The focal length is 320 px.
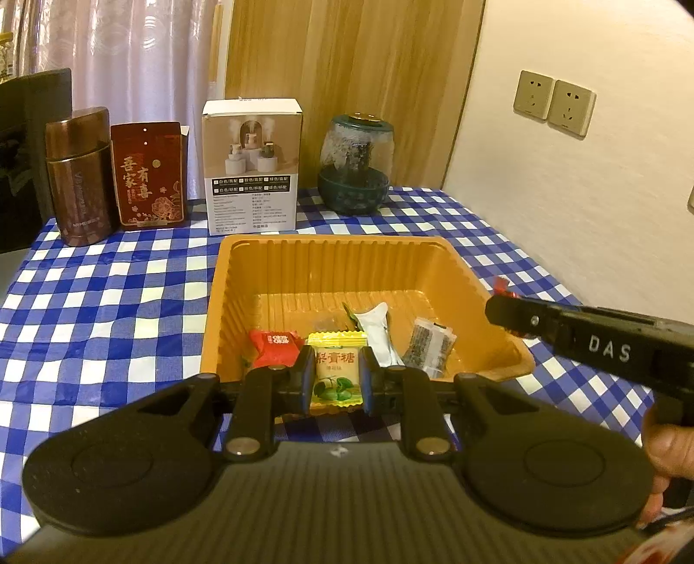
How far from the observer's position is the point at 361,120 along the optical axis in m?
0.476

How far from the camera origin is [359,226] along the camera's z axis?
529mm

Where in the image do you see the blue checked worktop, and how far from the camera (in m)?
(109, 300), 0.310 m

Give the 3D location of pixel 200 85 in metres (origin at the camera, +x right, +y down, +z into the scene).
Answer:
(-0.549, -0.752, 1.045)

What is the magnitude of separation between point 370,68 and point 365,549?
63.7cm

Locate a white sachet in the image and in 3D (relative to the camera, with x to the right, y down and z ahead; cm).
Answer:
[378, 333], at (3.9, 5.7, 30.8)

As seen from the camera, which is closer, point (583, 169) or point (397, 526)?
point (397, 526)

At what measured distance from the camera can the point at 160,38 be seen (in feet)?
2.814

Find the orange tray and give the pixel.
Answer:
(330,265)

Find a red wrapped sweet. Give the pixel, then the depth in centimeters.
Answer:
(276, 346), 27.2 centimeters

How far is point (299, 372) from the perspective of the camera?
10.8 cm

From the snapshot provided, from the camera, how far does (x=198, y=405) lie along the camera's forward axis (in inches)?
2.89

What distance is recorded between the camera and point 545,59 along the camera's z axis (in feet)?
1.318

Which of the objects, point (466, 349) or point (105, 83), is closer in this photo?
point (466, 349)

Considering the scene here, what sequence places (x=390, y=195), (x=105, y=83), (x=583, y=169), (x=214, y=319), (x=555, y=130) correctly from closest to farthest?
(x=214, y=319) < (x=583, y=169) < (x=555, y=130) < (x=390, y=195) < (x=105, y=83)

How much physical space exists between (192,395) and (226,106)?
417 mm

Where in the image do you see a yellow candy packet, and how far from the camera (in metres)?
[335,370], 0.143 metres

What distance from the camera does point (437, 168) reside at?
0.710m

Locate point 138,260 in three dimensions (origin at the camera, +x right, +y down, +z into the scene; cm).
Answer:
(-26.9, -1.9, 37.6)

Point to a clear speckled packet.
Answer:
(427,349)

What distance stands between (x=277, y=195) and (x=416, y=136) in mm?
365

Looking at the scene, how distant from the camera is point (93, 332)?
267mm

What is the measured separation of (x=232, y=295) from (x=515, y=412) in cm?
26.2
